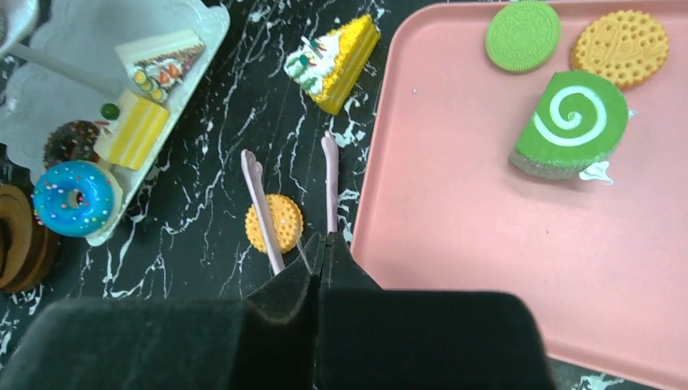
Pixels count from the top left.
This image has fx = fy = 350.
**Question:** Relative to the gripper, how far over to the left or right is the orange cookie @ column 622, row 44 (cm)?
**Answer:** The left/right displacement of the orange cookie @ column 622, row 44 relative to the tool tip is 17.7 cm right.

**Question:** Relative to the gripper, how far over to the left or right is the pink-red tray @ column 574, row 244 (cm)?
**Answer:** The left/right displacement of the pink-red tray @ column 574, row 244 relative to the tool tip is 14.9 cm right.

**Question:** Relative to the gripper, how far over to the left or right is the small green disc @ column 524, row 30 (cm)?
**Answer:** The left/right displacement of the small green disc @ column 524, row 30 relative to the tool tip is 12.7 cm right.

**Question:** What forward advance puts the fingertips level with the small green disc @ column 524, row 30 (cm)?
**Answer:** In the gripper's forward direction, the gap from the tips to the small green disc @ column 524, row 30 measures 14.6 cm.

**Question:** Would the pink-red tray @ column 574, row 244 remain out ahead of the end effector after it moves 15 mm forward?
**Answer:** yes

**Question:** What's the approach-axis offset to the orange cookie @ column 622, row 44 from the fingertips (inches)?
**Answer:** Ignoring sideways offset, the orange cookie @ column 622, row 44 is ahead of the fingertips along the gripper's pointing direction by 4.7 in.

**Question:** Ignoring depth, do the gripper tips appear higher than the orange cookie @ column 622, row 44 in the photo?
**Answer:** No.

